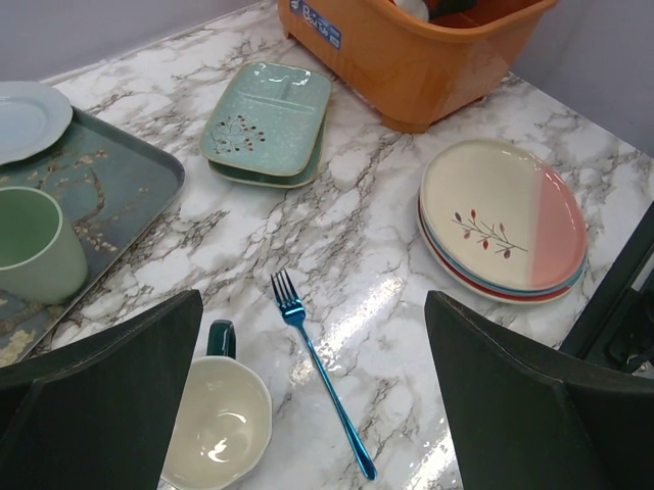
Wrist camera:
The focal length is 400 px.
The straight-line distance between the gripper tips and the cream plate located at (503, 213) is 39 centimetres.
